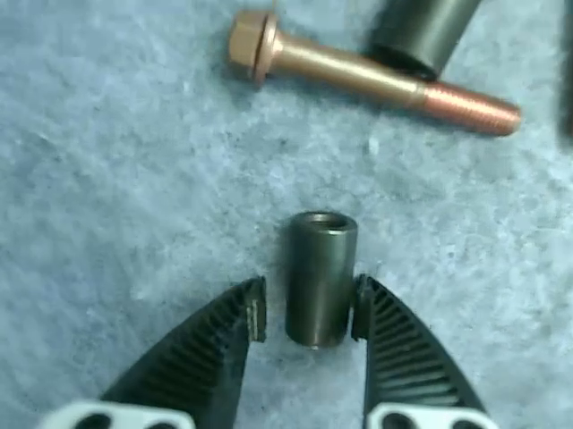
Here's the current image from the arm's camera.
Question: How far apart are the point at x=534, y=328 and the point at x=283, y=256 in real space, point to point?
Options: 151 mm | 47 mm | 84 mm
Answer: 84 mm

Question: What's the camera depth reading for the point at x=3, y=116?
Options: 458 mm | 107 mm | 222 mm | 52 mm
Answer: 107 mm

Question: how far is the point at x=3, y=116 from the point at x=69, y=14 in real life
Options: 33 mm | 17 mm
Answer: 33 mm

